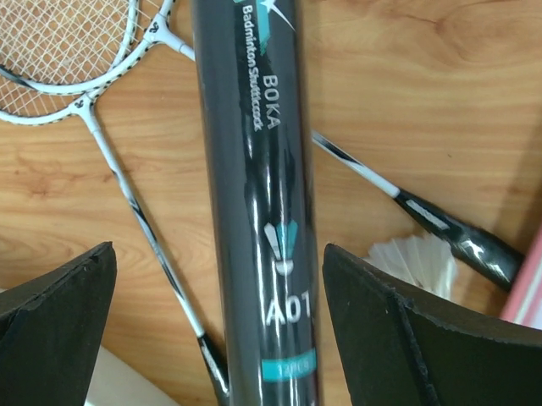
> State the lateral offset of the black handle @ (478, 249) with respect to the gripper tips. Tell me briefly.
I'd say 16.3 cm to the right.
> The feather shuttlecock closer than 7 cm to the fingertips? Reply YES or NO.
NO
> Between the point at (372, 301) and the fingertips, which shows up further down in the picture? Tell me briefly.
The point at (372, 301) is further down in the picture.
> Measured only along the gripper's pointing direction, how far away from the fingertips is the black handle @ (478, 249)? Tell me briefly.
The black handle @ (478, 249) is 4.3 cm ahead.
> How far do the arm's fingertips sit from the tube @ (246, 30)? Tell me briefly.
Roughly 11.8 cm.
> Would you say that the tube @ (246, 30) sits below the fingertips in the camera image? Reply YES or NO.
NO.
